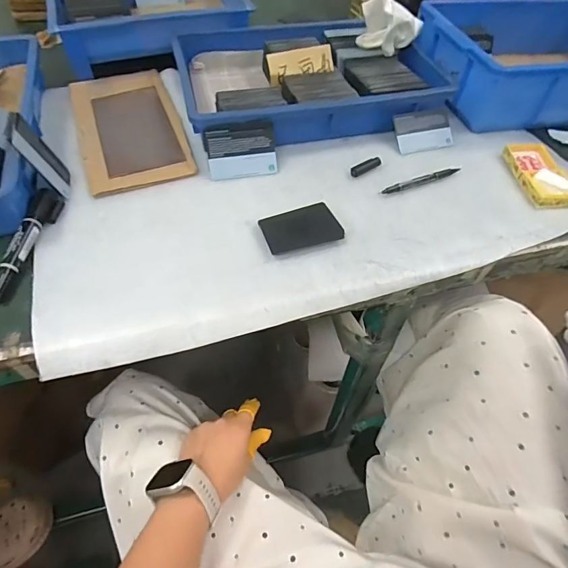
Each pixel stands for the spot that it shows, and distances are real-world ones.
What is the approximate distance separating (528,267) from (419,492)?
0.290 metres

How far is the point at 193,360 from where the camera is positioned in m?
1.101

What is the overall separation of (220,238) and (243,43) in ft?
1.244

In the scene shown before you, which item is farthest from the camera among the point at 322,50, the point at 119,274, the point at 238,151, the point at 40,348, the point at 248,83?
the point at 248,83

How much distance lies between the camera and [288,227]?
468 mm

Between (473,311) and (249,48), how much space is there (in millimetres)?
520

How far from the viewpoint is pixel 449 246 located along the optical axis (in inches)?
18.65

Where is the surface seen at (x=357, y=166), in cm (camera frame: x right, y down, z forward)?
(9.5, -15.2, 53.7)

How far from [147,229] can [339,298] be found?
0.226m

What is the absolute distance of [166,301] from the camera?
0.413 meters

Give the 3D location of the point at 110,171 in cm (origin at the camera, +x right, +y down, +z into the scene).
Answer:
(-21.1, -13.7, 50.9)

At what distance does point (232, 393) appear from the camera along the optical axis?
3.727 ft

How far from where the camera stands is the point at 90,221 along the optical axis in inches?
18.39

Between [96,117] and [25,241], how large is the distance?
0.770ft

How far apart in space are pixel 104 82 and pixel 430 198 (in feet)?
1.675

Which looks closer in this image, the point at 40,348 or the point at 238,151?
the point at 40,348

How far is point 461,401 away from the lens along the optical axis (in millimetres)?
413

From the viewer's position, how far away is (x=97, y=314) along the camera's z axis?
40.1 centimetres

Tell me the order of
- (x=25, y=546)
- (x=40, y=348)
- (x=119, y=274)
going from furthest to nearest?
1. (x=25, y=546)
2. (x=119, y=274)
3. (x=40, y=348)

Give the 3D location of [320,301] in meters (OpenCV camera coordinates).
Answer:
(0.037, 0.018, 0.427)

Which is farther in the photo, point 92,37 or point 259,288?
point 92,37

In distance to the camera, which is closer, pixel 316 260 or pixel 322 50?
pixel 316 260

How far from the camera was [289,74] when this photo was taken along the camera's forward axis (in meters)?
0.577
